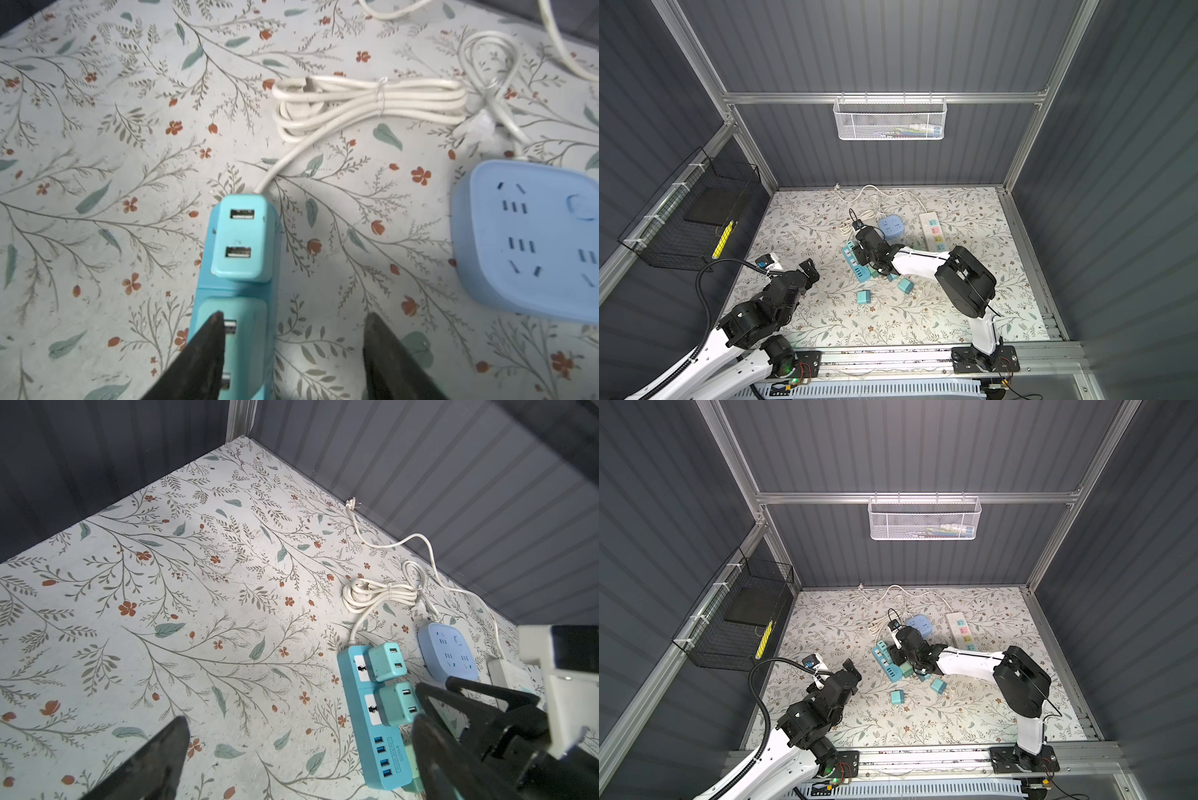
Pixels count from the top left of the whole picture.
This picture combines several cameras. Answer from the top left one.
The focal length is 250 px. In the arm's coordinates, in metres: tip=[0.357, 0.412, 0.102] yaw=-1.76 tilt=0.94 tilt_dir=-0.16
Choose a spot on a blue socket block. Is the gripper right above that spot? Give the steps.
Blue socket block: at (549, 241)
Going straight down, the gripper lands at: (296, 324)
Offset right in the picture: about 0.166 m
Offset up in the picture: about 0.043 m
Picture right, in the arm's axes = (cos(yaw), sin(yaw)) = (cos(-1.76), sin(-1.76)) = (-0.188, -0.982)
Picture up, in the arm's axes = (-sin(yaw), cos(yaw)) = (0.982, -0.188)
Move = offset right * picture right + offset up * picture up = 0.166 * (-0.188, -0.982) + 0.043 * (0.982, -0.188) = (0.011, -0.171) m
Goal = tip + move = (0.357, 0.412) + (0.011, -0.171) = (0.368, 0.241) m
Length of the move = sqrt(0.011^2 + (-0.171)^2) = 0.171 m
Lined up (within 0.02 m)? 0.171 >= 0.02, so no
